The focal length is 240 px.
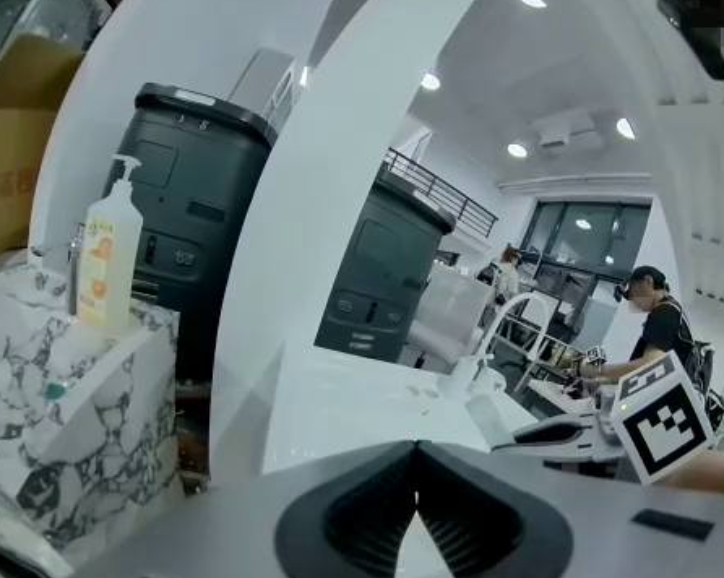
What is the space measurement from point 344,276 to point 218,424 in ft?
1.923

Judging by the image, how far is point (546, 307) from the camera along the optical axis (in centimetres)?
57.0

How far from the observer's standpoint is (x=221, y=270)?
79.1 centimetres

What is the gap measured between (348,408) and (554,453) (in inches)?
14.21

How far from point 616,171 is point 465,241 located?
4055mm

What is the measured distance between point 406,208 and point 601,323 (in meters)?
5.223

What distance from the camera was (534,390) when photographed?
1.037m

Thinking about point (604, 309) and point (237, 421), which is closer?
point (237, 421)

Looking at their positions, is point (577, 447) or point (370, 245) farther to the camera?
point (370, 245)

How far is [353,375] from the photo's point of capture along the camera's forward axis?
20.85 inches

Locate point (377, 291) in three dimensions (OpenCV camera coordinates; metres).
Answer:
(0.057, 0.008, 0.927)

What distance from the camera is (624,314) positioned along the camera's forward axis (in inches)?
113.37

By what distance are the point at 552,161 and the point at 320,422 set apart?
278.69 inches

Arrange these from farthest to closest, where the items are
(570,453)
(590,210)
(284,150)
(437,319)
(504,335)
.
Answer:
(590,210) → (504,335) → (437,319) → (284,150) → (570,453)

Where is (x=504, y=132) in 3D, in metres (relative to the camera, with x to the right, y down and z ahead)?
(3.073, -3.766, 4.679)

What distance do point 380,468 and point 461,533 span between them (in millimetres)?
39

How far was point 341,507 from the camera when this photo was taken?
0.180 ft

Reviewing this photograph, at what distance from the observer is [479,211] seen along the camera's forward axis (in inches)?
253.18

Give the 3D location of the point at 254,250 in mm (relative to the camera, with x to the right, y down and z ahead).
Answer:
(-218, -79, 495)

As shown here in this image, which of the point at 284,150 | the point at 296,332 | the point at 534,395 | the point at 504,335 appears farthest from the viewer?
the point at 504,335

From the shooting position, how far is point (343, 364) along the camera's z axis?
0.552 metres

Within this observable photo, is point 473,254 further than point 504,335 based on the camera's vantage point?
Yes

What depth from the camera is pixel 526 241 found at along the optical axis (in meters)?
5.818
